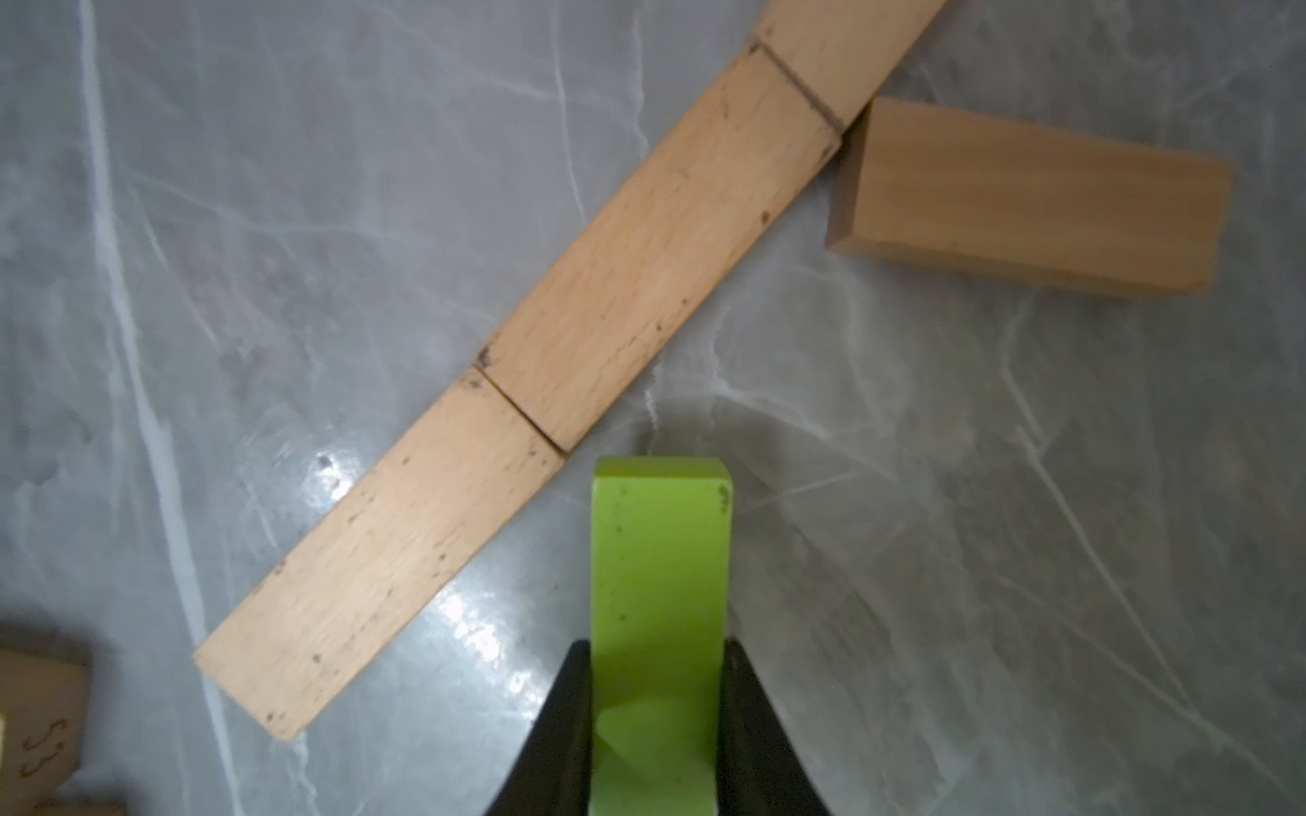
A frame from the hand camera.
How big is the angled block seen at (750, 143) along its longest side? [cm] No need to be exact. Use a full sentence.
The overall length of the angled block seen at (750, 143) works out to 7 cm.
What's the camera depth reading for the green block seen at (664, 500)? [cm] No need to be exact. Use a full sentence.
The green block seen at (664, 500) has a depth from the camera of 8 cm.
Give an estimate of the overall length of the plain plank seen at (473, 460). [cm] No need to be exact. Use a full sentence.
The span of the plain plank seen at (473, 460) along its longest direction is 7 cm.
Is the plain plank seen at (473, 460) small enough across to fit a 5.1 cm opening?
Yes.
